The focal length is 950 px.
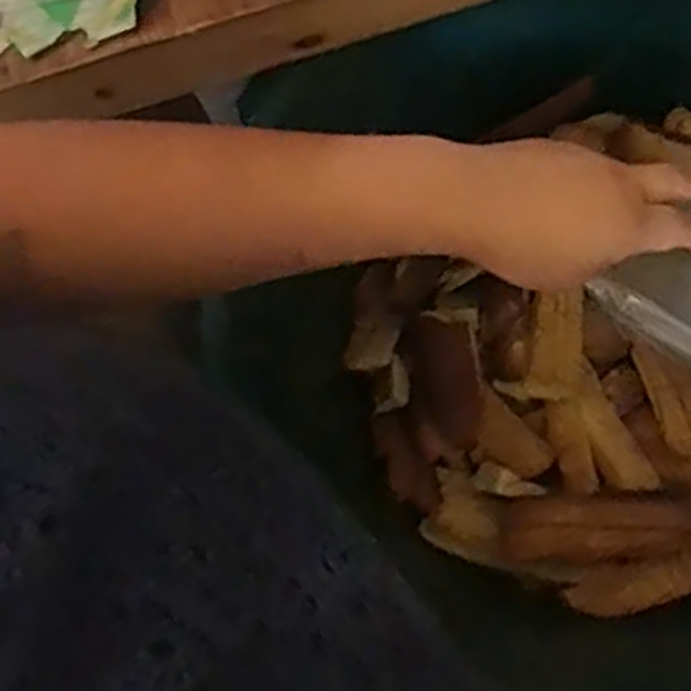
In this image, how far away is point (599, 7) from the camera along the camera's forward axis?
2.054 ft

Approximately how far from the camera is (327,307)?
72.9 centimetres

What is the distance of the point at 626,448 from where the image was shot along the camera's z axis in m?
0.708

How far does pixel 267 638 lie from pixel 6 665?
0.058 m

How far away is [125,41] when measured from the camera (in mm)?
421

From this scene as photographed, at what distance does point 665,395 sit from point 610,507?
94 millimetres

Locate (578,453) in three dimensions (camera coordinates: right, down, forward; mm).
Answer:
(172, 79, 694)

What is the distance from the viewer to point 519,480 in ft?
2.240

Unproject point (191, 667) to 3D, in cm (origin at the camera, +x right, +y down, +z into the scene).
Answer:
(-3.1, 6.7, 22.1)

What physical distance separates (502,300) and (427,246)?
1.145 feet

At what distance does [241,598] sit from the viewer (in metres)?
0.238

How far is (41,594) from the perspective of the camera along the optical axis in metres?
0.212

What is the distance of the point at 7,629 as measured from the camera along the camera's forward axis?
205mm

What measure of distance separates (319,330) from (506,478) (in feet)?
0.580

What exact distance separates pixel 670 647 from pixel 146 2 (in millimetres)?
522

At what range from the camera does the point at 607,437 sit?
0.707 m

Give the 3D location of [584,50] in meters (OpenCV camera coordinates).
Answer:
(0.174, -0.215, 0.656)

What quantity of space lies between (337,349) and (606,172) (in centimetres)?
36.2
